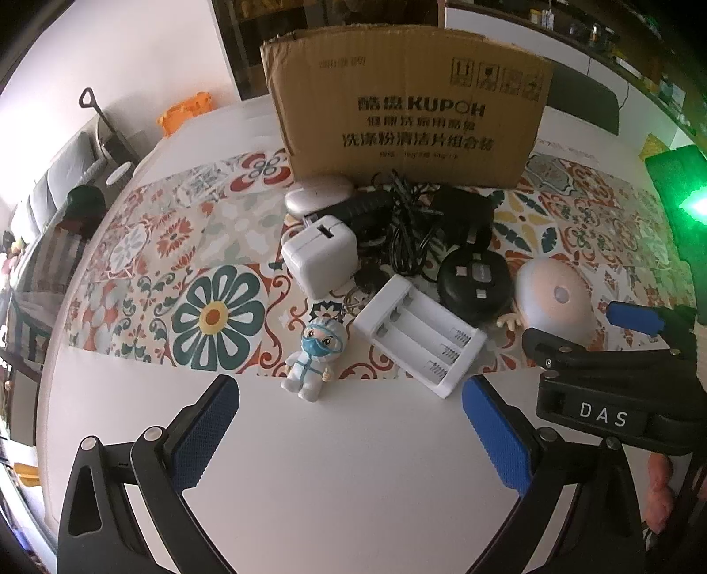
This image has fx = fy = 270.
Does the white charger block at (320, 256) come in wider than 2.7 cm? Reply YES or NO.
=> YES
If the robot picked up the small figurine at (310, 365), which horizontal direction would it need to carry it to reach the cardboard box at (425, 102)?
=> right
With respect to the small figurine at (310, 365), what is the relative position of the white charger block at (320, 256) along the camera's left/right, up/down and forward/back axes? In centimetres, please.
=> 0.5 cm to the right; 6.4 cm up; 0.8 cm forward
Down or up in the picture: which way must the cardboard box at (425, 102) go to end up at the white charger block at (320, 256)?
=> down
